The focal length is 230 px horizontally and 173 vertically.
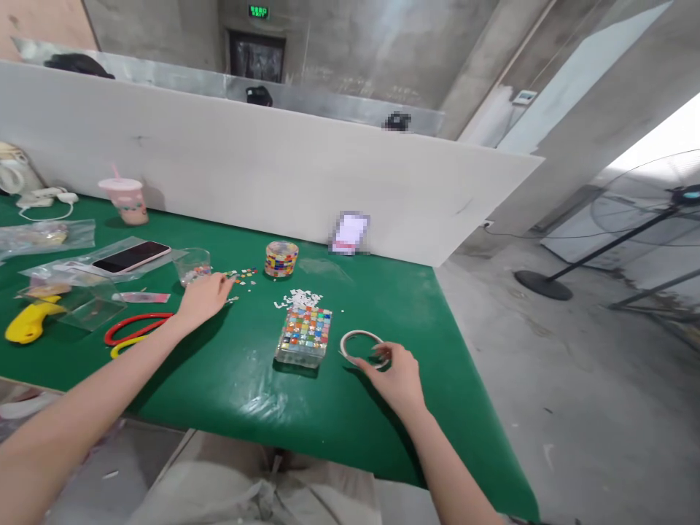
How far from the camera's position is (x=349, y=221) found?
0.639 m

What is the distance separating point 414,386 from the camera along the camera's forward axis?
1.202 ft

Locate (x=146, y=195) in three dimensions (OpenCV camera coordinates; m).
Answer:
(-0.614, -0.273, 0.592)

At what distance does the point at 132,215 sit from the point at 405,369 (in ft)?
2.579

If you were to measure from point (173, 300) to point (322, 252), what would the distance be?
41.3 cm

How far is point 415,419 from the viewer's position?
0.332 metres

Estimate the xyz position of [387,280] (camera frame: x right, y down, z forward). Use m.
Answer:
(0.094, 0.063, 0.655)

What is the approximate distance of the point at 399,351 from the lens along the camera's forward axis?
1.274ft

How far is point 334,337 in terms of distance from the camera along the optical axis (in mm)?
449

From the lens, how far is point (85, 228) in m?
0.470

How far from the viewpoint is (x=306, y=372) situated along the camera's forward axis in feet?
1.222

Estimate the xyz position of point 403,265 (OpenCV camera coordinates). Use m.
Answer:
(0.153, 0.010, 0.742)

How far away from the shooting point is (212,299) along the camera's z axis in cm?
33.9

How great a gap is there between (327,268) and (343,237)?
13.1cm

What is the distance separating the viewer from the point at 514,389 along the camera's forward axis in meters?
1.398
